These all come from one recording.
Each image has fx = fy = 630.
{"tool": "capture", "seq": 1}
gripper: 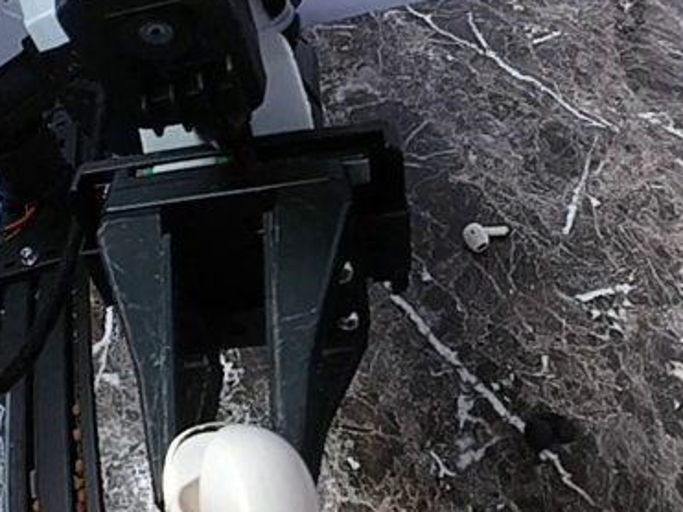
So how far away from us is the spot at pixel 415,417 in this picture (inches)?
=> roughly 13.1 inches
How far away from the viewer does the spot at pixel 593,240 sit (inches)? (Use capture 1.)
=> roughly 15.8 inches
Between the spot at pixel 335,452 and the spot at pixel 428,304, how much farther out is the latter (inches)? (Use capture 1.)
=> roughly 2.4 inches
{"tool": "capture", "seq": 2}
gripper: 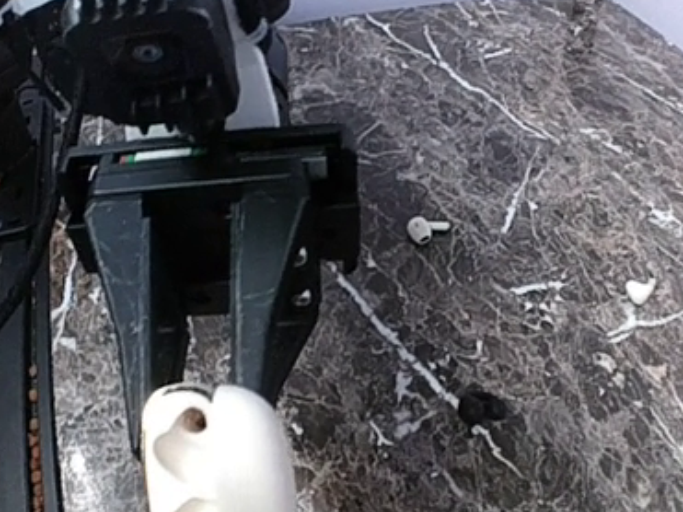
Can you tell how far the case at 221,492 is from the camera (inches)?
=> roughly 5.1 inches
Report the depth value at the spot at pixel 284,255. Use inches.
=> roughly 7.0 inches
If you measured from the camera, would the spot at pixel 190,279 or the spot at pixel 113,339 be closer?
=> the spot at pixel 190,279
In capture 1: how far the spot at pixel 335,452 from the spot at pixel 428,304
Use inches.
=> roughly 4.3 inches
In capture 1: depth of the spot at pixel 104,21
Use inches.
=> roughly 4.3 inches
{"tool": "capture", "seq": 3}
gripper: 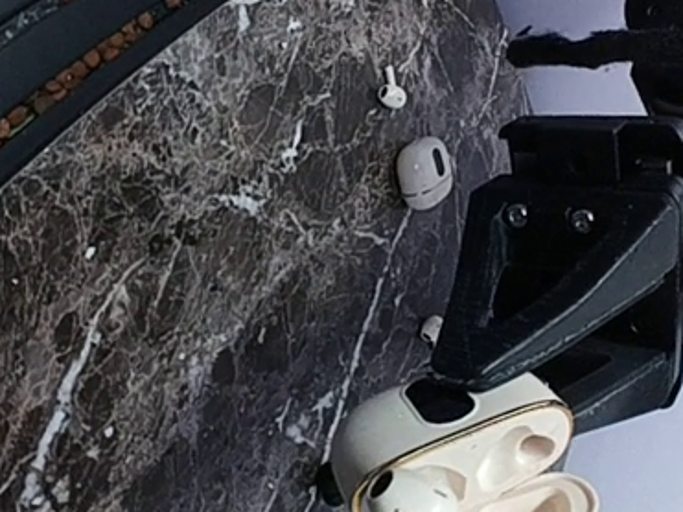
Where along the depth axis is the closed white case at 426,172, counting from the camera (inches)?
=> roughly 16.0 inches
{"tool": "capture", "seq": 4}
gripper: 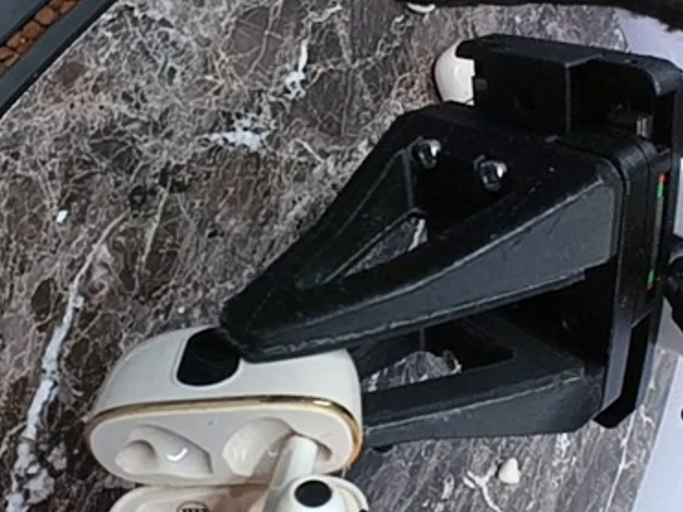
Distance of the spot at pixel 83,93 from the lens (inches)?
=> roughly 8.7 inches
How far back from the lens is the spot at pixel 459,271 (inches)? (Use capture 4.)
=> roughly 4.5 inches
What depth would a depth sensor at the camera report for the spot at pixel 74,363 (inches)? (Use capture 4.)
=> roughly 8.7 inches
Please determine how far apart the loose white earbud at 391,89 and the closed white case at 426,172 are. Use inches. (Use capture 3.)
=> roughly 2.3 inches
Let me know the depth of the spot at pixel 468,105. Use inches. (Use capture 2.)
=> roughly 22.0 inches
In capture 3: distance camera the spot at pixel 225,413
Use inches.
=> roughly 11.2 inches
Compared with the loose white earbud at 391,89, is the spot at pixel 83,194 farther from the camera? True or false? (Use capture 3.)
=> false
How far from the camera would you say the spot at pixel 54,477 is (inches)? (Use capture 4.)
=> roughly 8.4 inches
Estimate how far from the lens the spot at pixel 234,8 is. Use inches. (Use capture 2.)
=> roughly 6.1 inches
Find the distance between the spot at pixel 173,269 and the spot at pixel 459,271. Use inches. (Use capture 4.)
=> roughly 6.4 inches
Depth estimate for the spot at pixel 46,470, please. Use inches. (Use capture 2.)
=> roughly 12.3 inches
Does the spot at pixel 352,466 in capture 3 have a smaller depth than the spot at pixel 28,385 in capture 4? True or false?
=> true
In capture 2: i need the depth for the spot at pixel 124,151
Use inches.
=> roughly 7.7 inches
